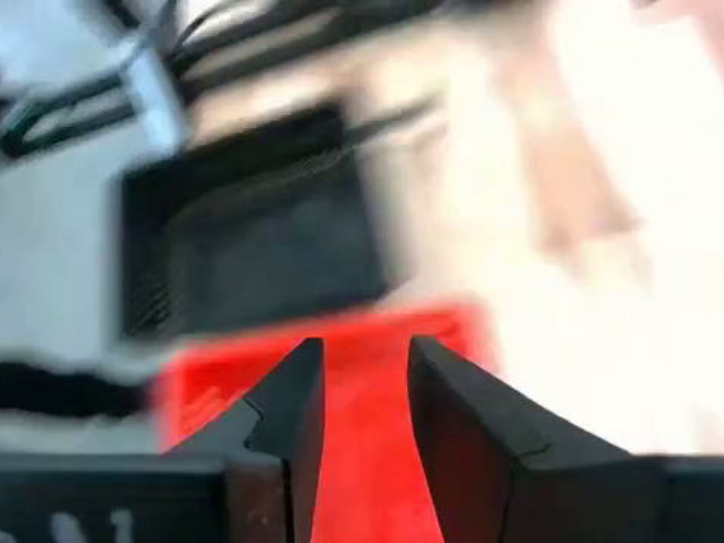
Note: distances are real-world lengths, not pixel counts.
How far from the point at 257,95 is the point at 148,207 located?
308 mm

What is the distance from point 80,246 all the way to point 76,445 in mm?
638

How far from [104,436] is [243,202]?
128.3 centimetres

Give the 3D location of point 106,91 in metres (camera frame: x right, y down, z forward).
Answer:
(-0.310, -0.219, 0.559)

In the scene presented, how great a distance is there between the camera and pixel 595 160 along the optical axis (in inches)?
17.39

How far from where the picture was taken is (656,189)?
42.3cm

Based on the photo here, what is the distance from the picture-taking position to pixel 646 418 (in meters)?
0.37

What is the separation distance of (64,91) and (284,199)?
0.46m

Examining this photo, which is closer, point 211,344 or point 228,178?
point 211,344

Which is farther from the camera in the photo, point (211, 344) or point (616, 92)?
point (616, 92)

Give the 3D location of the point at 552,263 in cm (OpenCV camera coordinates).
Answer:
(15.8, -0.7, 42.2)

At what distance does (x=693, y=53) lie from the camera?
0.45 m

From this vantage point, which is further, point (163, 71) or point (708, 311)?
point (163, 71)

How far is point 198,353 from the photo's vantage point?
236 millimetres

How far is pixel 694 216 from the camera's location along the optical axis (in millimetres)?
410

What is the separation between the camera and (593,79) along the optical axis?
467mm

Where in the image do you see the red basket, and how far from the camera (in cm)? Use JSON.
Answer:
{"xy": [210, 395], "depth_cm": 25.6}

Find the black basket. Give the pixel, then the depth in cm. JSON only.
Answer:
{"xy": [255, 248], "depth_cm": 28.8}

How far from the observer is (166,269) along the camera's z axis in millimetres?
288
